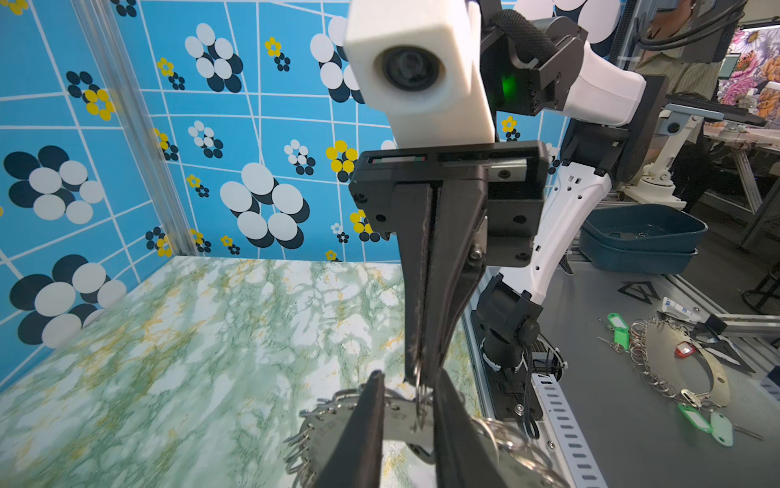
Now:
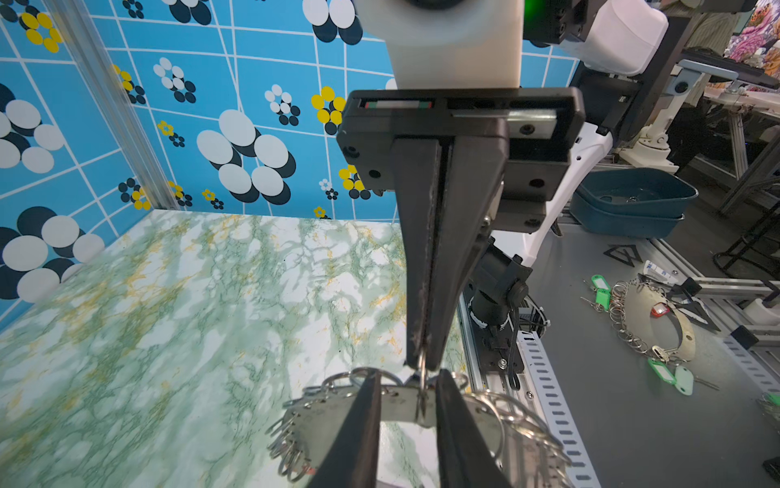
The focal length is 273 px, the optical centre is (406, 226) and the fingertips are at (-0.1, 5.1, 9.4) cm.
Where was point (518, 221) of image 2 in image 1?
[510, 255]
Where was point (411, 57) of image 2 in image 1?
[404, 123]
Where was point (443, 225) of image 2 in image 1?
[434, 250]
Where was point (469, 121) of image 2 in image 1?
[454, 169]
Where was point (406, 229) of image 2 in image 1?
[403, 258]
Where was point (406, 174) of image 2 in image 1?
[403, 210]
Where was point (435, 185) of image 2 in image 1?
[427, 218]
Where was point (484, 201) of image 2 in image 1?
[469, 230]
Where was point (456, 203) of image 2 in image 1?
[445, 232]
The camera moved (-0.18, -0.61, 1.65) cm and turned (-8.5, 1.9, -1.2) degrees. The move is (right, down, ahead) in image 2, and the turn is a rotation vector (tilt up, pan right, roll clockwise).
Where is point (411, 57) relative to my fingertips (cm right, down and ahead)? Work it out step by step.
Same point in image 1: (404, 123)
Lens distortion: small, but non-square pixels can throw off triangulation
Depth ≈ 10.6 cm
Right of the camera ≈ 0.2 cm
Down from the camera ≈ -6.1 cm
Offset = (right, down, depth) − fingertips = (0.2, -6.1, 10.6) − (-0.1, 5.1, 9.4) = (0.3, -11.2, 1.2) cm
If I closed now, would that point be between the fingertips? no
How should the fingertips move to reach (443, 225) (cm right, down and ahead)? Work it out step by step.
Same point in image 1: (434, 250)
Lens distortion: small, but non-square pixels can throw off triangulation
Depth ≈ 9.9 cm
Right of the camera = (x − centre x) × depth ÷ focal length = (443 − 406) × 9.9 ÷ 273 = 1.3 cm
Down from the camera = (y − centre y) × depth ÷ focal length = (225 − 226) × 9.9 ÷ 273 = 0.0 cm
Offset = (right, down, depth) − fingertips = (1.3, 0.0, 9.9) − (-0.1, 5.1, 9.4) = (1.4, -5.1, 0.5) cm
If I closed now, would that point be between the fingertips? no
